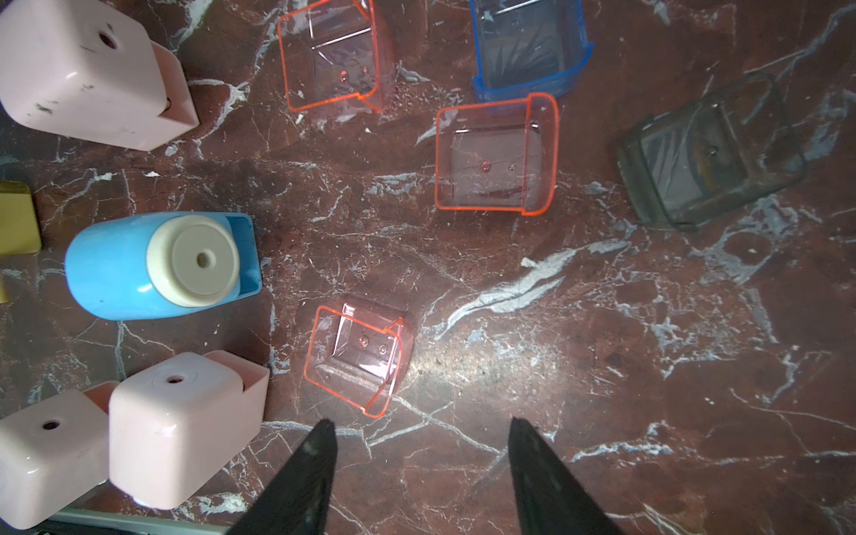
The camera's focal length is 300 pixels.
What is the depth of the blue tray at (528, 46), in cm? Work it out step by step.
Physical size ≈ 6.4 cm
Edges: (476, 51), (592, 45)
Size in pixels = √((592 − 476)² + (51 − 45)²) = 116 px
Distance = focal length × physical size / size in pixels = 300 × 6.4 / 116 = 16.6 cm
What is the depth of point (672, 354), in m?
0.175
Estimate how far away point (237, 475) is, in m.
0.264
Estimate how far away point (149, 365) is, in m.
0.274
